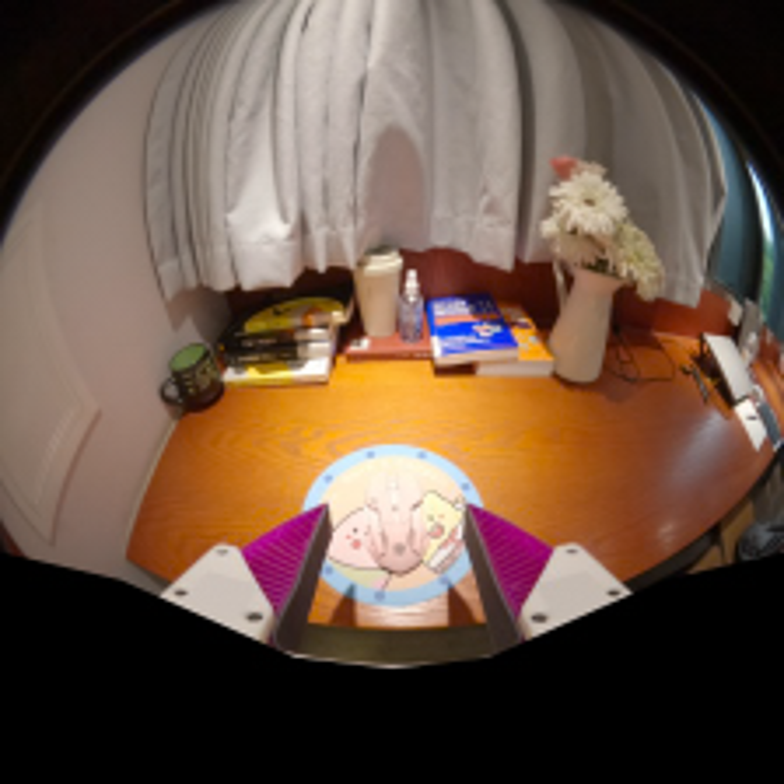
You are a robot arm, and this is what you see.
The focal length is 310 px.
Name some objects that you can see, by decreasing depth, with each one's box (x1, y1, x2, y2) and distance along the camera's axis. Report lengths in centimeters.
1. black cable: [606, 326, 676, 385], 59.3 cm
2. orange book: [343, 318, 434, 360], 56.3 cm
3. black book: [228, 287, 354, 336], 54.7 cm
4. blue book: [427, 294, 518, 368], 54.4 cm
5. black book: [217, 326, 332, 354], 52.7 cm
6. black book: [220, 340, 332, 368], 52.4 cm
7. clear spray bottle: [399, 270, 424, 343], 50.6 cm
8. orange book: [476, 301, 553, 378], 50.5 cm
9. beige cup: [354, 248, 402, 336], 48.5 cm
10. white flower vase: [550, 266, 623, 385], 45.4 cm
11. dark green mug: [161, 343, 224, 413], 44.5 cm
12. white flower: [542, 217, 602, 266], 34.9 cm
13. round cartoon placemat: [304, 444, 483, 606], 30.1 cm
14. pink flower: [550, 158, 578, 178], 29.7 cm
15. white flower: [550, 172, 626, 234], 28.6 cm

